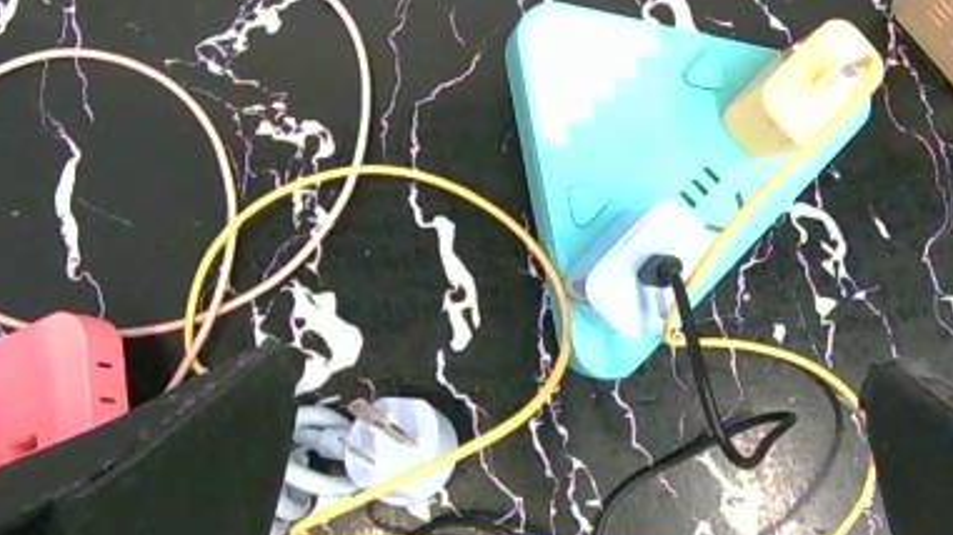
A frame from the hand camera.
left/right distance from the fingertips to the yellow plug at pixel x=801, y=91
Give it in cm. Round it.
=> 7 to the right
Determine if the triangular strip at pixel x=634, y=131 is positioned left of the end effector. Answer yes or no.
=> no
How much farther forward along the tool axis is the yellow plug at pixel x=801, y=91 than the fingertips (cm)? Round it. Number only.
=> 16
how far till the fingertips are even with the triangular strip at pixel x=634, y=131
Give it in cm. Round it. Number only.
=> 17
